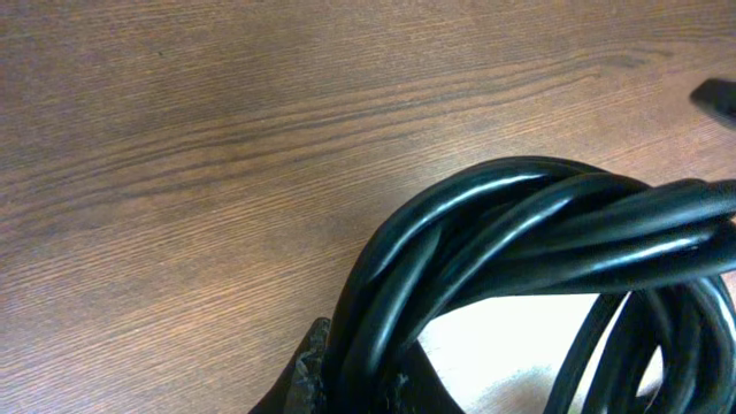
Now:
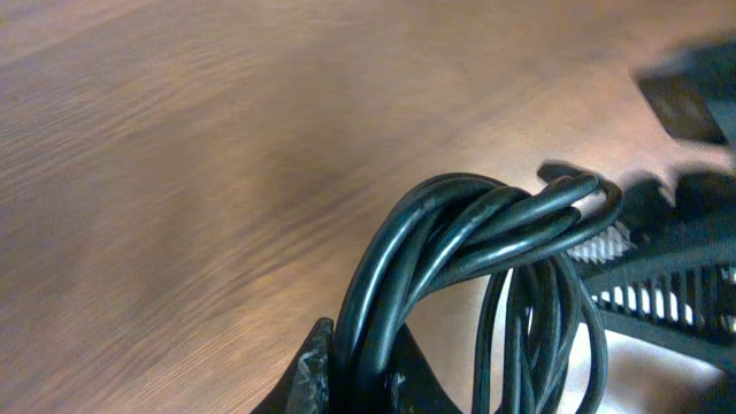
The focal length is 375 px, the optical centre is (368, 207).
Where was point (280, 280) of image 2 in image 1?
[161, 208]
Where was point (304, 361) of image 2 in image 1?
on the gripper
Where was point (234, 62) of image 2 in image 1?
out of view
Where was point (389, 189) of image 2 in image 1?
[342, 136]
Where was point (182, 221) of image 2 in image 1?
[31, 83]
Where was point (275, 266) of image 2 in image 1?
[160, 188]
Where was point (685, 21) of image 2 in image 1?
[724, 62]
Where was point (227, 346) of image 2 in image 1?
[59, 275]
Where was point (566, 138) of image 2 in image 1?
[561, 146]
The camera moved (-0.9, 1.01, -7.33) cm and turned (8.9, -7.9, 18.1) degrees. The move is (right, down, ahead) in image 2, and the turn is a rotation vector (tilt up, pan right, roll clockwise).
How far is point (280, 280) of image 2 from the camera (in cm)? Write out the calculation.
Match in image 1: (161, 208)
Lens distortion: small
Corrected for the turn = (161, 208) rotated by (-8.9, 7.9, -18.1) degrees = (238, 318)
Shift in x = 238 − 280 = -42 px
Pixels from centre = 238 − 368 = -130 px
Depth = (focal length × move right − pixels from centre × move ahead) / shift = (375 × (-0.9) − (-130) × (-7.33)) / (-42) = (-337.5 − 952.9) / (-42) = -1290.4 / (-42) = 30.7 cm
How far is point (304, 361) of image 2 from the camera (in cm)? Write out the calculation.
Match in image 1: it moves with the camera, so can't triangulate
Estimated depth ≈ 7.0 cm
